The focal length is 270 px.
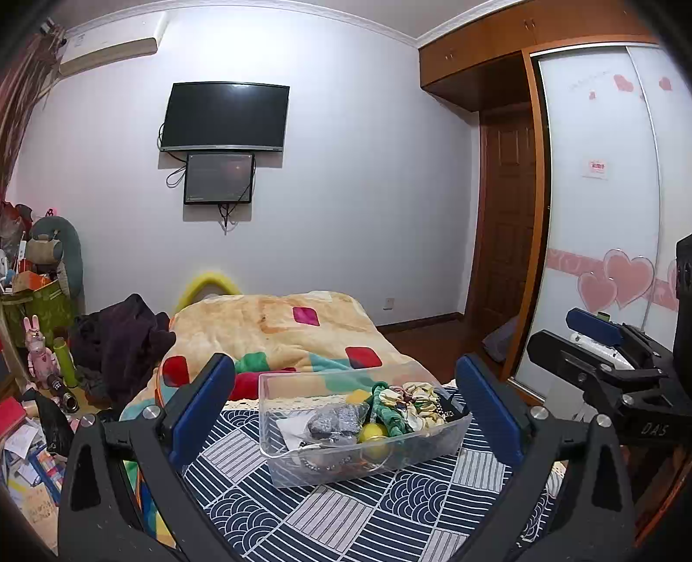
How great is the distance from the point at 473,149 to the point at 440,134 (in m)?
0.429

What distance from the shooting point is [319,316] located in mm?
892

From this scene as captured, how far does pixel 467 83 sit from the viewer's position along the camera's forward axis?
4.740 ft

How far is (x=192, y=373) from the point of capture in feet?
1.882

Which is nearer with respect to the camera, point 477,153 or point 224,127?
point 224,127

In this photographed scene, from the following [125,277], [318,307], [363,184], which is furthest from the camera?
[363,184]

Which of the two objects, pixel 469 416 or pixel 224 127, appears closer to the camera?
pixel 469 416

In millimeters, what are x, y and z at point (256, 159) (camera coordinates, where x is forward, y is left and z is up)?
(1371, 517, 701)

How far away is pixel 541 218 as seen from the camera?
1040 millimetres

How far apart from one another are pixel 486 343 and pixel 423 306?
66.0 centimetres

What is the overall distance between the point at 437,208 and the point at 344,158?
2.905ft

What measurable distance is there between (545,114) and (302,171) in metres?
1.460

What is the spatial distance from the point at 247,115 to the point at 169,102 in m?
0.486

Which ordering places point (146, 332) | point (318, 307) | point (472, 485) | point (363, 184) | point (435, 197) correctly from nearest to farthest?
point (472, 485) → point (146, 332) → point (318, 307) → point (363, 184) → point (435, 197)

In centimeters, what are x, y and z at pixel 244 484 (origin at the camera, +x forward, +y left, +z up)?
(22.7, 11.8, -23.5)

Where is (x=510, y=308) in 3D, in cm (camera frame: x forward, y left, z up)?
(184.9, -131.7, -22.2)

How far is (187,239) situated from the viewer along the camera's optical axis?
1.314 m

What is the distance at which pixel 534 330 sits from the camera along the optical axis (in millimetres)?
1155

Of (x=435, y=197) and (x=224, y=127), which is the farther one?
(x=435, y=197)

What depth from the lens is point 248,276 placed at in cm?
153.0

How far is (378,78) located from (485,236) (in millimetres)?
1551

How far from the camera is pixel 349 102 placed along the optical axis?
4.917 ft

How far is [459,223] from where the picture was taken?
216.8 cm
